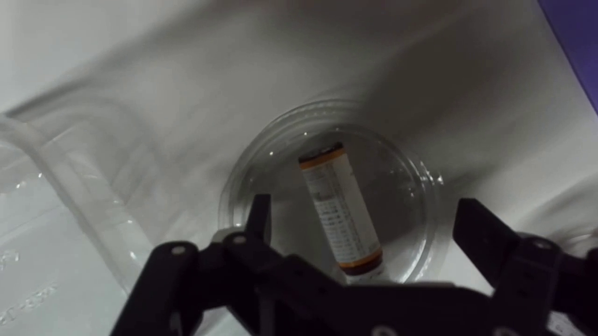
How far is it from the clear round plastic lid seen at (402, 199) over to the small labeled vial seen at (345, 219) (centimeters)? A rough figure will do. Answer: Roughly 5 centimeters.
